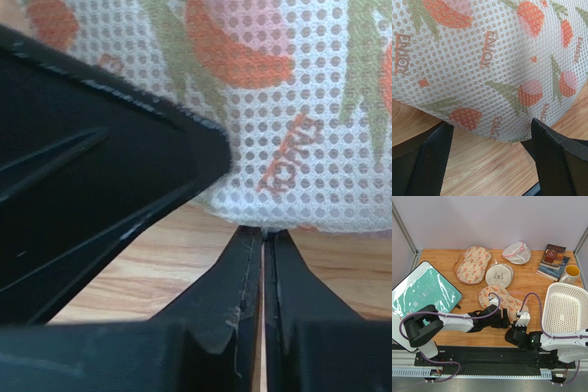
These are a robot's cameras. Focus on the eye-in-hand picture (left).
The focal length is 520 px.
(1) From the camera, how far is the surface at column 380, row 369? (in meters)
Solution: 0.03 m
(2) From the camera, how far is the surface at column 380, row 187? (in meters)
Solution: 0.11 m
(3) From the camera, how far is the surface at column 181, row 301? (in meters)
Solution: 0.09 m
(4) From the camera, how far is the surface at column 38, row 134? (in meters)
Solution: 0.09 m
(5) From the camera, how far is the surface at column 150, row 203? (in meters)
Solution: 0.11 m
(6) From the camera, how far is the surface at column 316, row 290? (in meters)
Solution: 0.10 m
